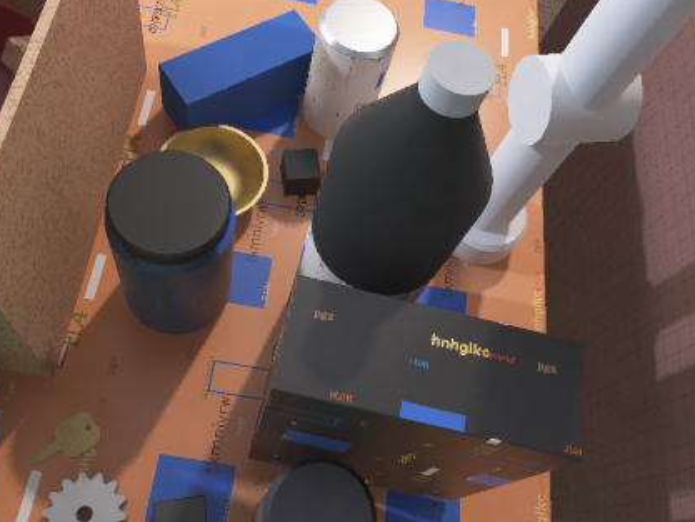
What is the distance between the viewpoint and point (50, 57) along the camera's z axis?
38.2cm

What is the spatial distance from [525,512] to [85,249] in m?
0.397

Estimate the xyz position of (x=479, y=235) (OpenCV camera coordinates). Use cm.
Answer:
(11.2, -2.2, 58.4)

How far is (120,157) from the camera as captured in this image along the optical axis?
23.31 inches

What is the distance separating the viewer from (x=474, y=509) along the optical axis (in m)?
0.525

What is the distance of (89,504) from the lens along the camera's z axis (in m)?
0.460

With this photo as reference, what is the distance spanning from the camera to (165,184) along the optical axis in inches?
16.81

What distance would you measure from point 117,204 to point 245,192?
18.5 cm

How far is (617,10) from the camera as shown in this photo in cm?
37.1

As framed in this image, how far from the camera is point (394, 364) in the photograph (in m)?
0.336

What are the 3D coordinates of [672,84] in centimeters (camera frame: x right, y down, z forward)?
(37.5, -20.5, 79.7)

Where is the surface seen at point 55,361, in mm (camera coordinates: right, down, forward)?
(-218, 75, 505)

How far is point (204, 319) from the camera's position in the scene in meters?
0.520

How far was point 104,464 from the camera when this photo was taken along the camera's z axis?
1.604 ft
